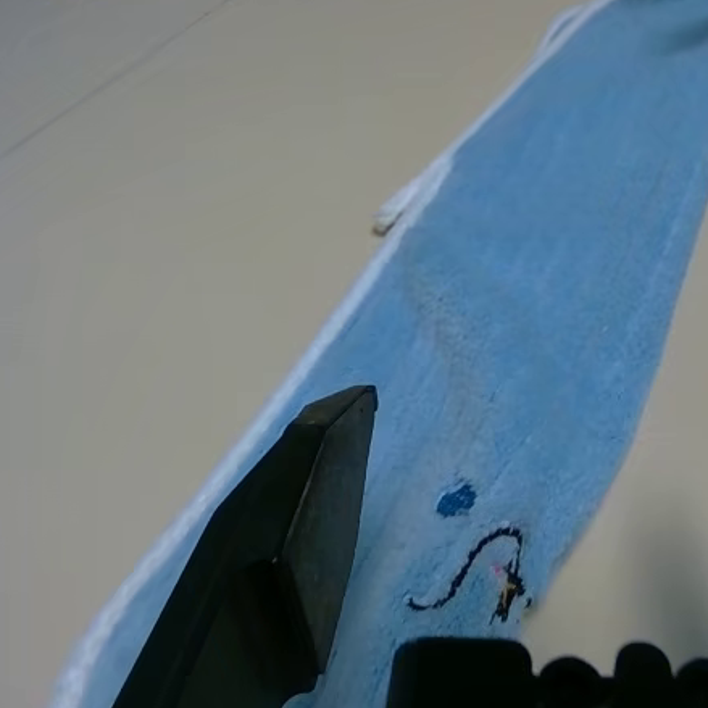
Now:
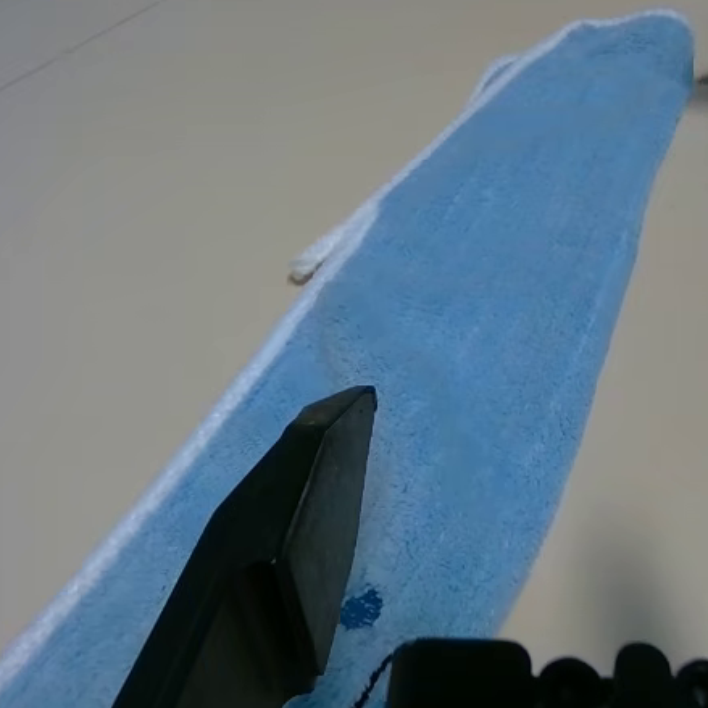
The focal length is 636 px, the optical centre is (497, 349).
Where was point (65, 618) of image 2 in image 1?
[196, 521]
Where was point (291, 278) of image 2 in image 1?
[374, 230]
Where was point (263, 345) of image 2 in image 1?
[353, 287]
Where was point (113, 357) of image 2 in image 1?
[220, 305]
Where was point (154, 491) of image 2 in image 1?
[263, 415]
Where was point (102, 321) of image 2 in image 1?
[207, 275]
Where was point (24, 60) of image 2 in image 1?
[124, 57]
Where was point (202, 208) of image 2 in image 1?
[289, 172]
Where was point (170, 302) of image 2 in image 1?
[266, 255]
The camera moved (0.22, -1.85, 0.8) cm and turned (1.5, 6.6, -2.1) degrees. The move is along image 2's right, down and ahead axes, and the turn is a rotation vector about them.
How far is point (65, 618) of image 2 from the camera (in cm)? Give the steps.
In image 1: (196, 521)
Lens distortion: small
With the camera's turn undone = (196, 521) rotated by (-1.5, -6.6, 2.1) degrees = (91, 538)
Disparity in y = 538 - 618 = -80 px
Pixels from centre = 538 - 349 = 189 px
Depth = (focal length × move down - pixels from centre × move ahead) / disparity = (636 × (-1.85) - 189 × 0.8) / (-80) = (-1176.6 - 151.2) / (-80) = -1327.8 / (-80) = 16.6 cm
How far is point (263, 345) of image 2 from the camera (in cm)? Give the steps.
In image 1: (353, 287)
Lens distortion: small
With the camera's turn undone = (353, 287) rotated by (-1.5, -6.6, 2.1) degrees = (276, 295)
Disparity in y = 295 - 345 = -50 px
Pixels from centre = 295 - 349 = -54 px
Depth = (focal length × move down - pixels from centre × move ahead) / disparity = (636 × (-1.85) - (-54) × 0.8) / (-50) = (-1176.6 - (-43.2)) / (-50) = -1133.4 / (-50) = 22.7 cm
